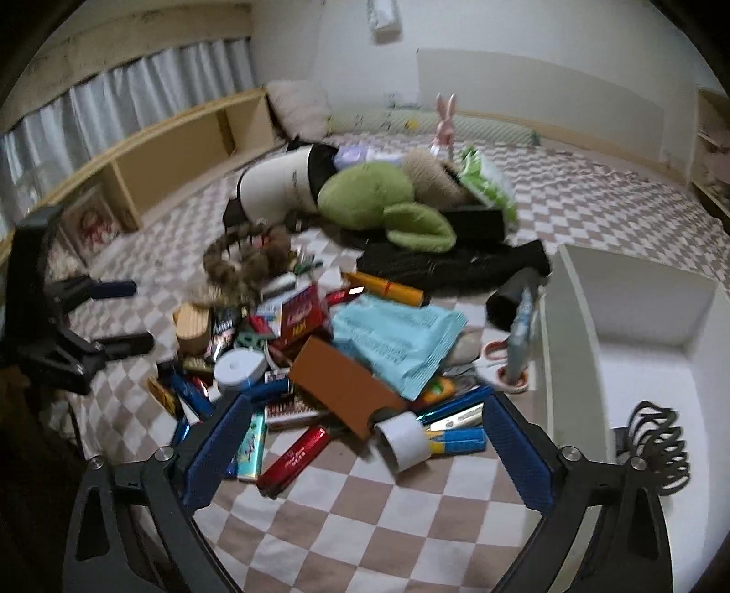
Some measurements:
distance camera to the red tube at (297, 461) - 8.3 inches.
true distance the blue pouch at (393, 339) to the red tube at (297, 461) - 5.5 inches.
additional distance the spot at (493, 278) beyond the blue pouch at (393, 339) - 2.8 inches.
depth of the spot at (508, 136) - 31.8 inches.
farther from camera (the spot at (424, 550) vs the red box at (301, 316)) - The red box at (301, 316).
dist the red box at (301, 316) to the spot at (508, 136) - 40.7 inches.
